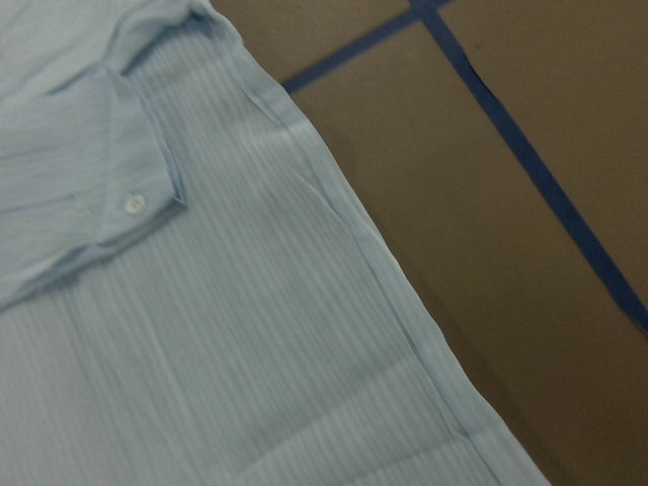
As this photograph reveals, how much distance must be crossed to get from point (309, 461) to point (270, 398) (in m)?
0.04

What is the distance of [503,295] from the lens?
229mm

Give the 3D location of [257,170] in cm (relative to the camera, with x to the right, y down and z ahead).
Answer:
(-3.8, -3.9, 26.0)

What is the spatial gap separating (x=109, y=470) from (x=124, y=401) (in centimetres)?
3.5

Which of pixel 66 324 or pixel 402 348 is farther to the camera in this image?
pixel 66 324

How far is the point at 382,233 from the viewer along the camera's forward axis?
0.805 feet

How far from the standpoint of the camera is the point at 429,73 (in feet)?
0.84

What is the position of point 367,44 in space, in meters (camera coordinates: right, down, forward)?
(0.024, -0.113, 0.267)

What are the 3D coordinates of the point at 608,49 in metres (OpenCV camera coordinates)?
(0.147, -0.100, 0.242)

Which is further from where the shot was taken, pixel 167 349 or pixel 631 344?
pixel 167 349

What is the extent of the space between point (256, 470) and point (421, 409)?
0.09 meters

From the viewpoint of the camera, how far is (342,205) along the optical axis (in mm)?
248

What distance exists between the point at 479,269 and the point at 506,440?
0.261 ft

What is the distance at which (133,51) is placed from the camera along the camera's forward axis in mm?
284

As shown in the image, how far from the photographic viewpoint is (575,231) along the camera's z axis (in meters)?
0.23

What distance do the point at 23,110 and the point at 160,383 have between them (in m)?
0.20

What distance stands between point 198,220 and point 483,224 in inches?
6.04

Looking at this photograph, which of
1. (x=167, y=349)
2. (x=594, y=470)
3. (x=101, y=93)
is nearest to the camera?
(x=594, y=470)

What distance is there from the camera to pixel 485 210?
0.782 feet

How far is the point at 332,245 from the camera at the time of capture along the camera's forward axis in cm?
24.6

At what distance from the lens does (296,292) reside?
246mm

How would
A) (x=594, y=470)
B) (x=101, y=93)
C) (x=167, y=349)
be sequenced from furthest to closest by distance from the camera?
(x=101, y=93) > (x=167, y=349) > (x=594, y=470)

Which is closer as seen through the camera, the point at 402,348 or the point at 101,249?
the point at 402,348
